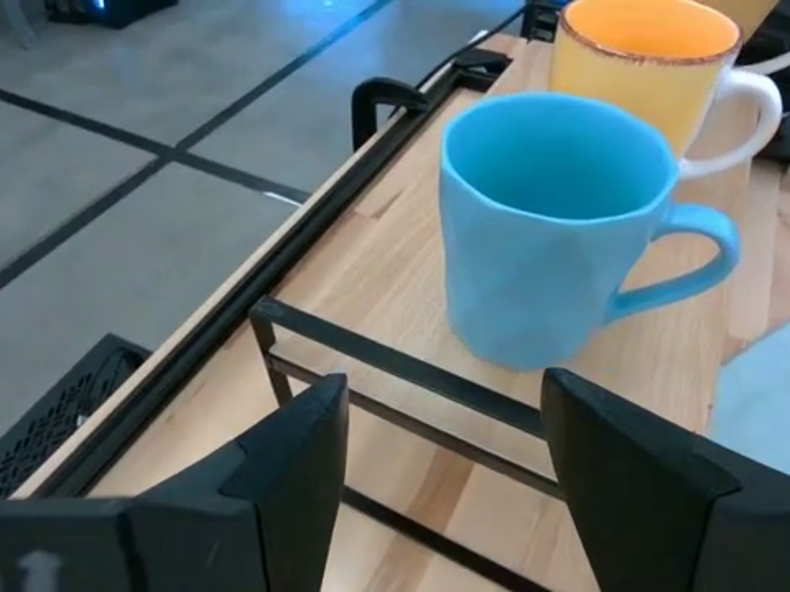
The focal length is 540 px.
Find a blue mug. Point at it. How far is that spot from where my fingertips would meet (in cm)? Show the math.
Where the fingertips would meet: at (443, 394), depth ≈ 11.0 cm
Blue mug: at (558, 170), depth ≈ 23.5 cm
Ahead = object depth − fingertip depth = 23.5 − 11.0 = 12.5 cm
Right of the fingertips ≈ 6.3 cm
Down from the fingertips ≈ -7.7 cm
Distance = √(ahead² + right² + down²) = √(12.5² + 6.3² + (-7.7)²) = 16.0 cm
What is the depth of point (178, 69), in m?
2.559
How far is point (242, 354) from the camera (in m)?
0.437
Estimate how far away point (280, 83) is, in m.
2.470
